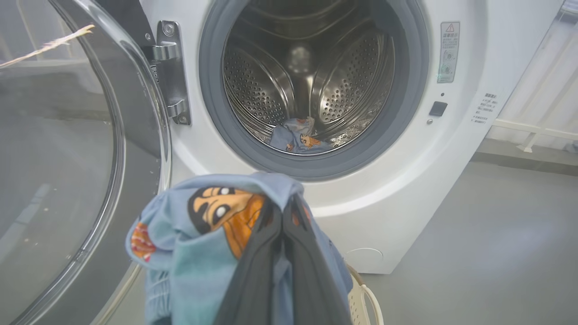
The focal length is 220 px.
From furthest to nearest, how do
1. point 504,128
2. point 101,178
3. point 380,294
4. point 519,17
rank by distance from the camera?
1. point 504,128
2. point 380,294
3. point 519,17
4. point 101,178

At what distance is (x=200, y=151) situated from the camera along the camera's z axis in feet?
1.205

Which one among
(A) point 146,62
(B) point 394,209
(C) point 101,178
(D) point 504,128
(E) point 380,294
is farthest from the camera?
(D) point 504,128

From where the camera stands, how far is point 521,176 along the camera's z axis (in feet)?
3.827

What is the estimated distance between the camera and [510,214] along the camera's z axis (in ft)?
2.860

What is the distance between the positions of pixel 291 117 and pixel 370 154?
28.6 centimetres

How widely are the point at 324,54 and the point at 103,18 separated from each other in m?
0.551

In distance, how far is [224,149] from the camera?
369 mm

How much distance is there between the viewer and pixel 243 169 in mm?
391

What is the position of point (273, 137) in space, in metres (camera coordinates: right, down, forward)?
(-0.037, -0.049, 0.534)

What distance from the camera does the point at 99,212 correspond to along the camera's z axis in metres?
0.190

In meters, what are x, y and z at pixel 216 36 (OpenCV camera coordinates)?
(-0.092, -0.155, 0.277)

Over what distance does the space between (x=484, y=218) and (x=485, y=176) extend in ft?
1.339

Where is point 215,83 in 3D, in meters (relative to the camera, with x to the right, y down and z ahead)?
(-0.104, -0.105, 0.311)

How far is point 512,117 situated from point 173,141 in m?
1.733

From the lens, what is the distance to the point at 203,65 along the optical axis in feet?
0.968

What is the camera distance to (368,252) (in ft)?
1.649

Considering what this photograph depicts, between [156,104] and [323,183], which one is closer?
[156,104]

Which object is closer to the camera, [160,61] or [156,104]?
[156,104]

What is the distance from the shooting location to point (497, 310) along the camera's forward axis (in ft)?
1.720

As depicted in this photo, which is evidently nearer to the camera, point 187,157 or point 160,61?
point 160,61

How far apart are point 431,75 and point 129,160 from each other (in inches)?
15.47

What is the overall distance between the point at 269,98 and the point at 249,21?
19.3cm
